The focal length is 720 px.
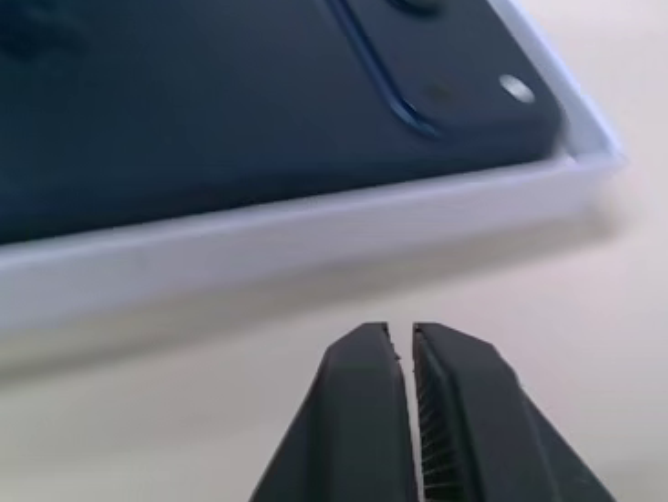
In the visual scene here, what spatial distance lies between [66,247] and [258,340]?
0.040 m

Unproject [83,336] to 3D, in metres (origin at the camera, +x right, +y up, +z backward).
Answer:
(-0.044, -0.015, -0.125)

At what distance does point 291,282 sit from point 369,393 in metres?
0.071

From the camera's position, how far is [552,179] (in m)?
0.165

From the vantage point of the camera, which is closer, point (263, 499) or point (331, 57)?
point (263, 499)

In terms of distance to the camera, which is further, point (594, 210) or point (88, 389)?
point (594, 210)

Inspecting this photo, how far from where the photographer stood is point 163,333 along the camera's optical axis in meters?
0.130

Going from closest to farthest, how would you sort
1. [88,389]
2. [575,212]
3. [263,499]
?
1. [263,499]
2. [88,389]
3. [575,212]

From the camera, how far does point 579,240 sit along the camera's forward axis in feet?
0.584

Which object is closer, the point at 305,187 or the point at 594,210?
the point at 305,187

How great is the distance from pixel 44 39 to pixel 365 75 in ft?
0.201

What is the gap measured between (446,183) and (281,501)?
95 millimetres

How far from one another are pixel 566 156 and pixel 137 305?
0.107 meters

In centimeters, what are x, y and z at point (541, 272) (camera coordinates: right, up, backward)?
(4.8, -0.5, -16.7)

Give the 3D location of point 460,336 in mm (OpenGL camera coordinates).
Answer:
(16, -11, -89)

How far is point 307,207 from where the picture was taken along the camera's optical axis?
0.133m

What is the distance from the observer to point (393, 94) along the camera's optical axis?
0.488 ft

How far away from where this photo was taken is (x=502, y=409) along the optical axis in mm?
71

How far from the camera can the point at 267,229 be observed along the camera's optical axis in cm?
12.9

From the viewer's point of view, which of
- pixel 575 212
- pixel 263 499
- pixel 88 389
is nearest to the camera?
pixel 263 499

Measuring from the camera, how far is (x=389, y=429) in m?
0.069

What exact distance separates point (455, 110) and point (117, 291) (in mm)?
77

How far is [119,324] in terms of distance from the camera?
128 millimetres
